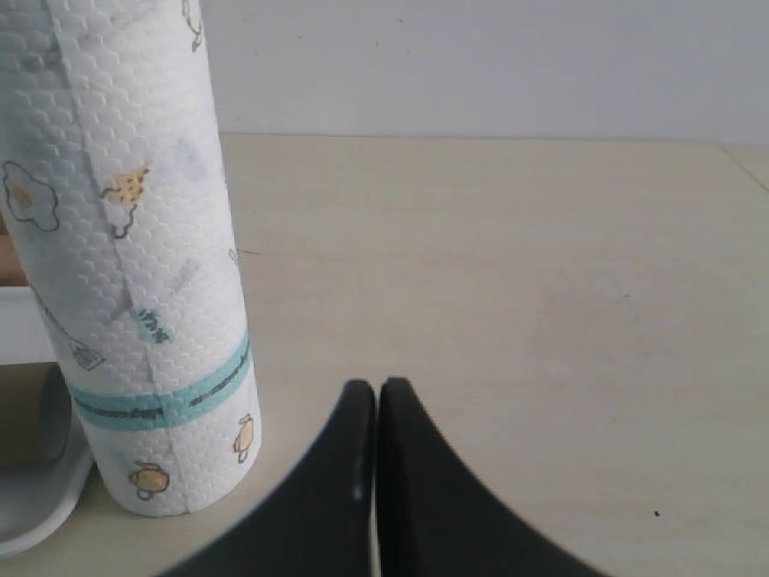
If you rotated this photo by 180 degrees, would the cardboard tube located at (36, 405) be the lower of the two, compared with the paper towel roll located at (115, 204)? no
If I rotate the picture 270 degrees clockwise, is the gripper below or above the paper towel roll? above
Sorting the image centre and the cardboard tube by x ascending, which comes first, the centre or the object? the object
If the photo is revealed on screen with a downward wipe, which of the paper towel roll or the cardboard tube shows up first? the paper towel roll
